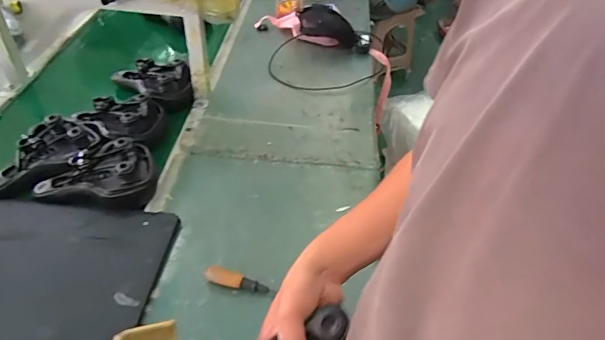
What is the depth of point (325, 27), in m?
1.537
